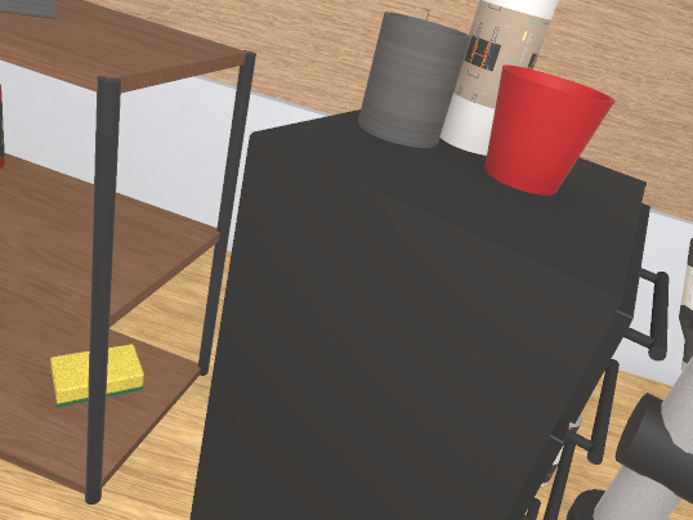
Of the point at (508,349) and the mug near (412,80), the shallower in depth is the point at (508,349).
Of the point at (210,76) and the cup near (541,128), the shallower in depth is the cup near (541,128).
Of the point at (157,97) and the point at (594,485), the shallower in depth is the point at (594,485).
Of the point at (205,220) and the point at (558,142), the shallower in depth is the point at (558,142).
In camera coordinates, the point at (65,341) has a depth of 866 mm.
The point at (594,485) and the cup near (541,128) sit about 705 mm from each other.
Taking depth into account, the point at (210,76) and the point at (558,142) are 2614 mm apart.
